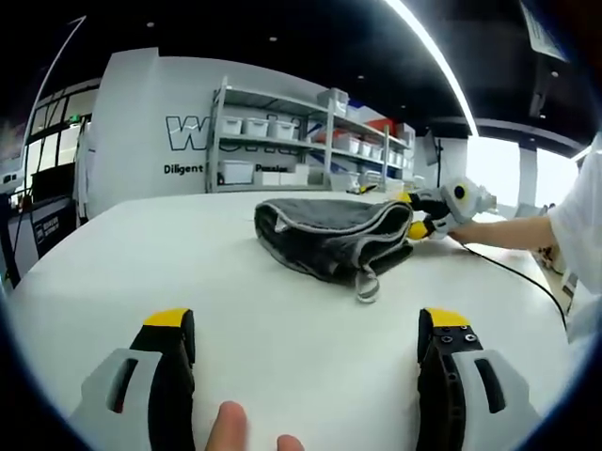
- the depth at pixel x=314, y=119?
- 3.02 metres
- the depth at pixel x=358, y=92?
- 3.25 metres
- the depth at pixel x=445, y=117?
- 3.76 metres
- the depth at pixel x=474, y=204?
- 0.24 metres
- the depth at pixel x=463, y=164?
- 4.59 metres
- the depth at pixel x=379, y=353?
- 0.10 metres
